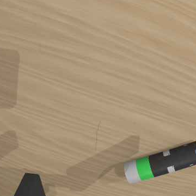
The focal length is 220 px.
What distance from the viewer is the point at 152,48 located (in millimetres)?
160

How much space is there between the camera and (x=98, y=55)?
0.168m

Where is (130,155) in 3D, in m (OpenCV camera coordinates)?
(0.030, 0.054, 0.204)

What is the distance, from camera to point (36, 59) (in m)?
0.174

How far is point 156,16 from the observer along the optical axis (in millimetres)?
150

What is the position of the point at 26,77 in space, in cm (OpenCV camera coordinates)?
(-6.0, -1.7, 18.2)

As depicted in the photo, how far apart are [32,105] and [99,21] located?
0.304ft

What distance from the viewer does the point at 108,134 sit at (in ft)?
0.645

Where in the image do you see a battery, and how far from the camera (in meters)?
[163, 163], 0.182 meters

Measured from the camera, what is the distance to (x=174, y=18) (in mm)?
149

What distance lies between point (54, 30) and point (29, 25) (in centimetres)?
2.1

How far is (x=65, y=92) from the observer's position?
184mm

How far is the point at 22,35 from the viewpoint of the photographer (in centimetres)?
16.7
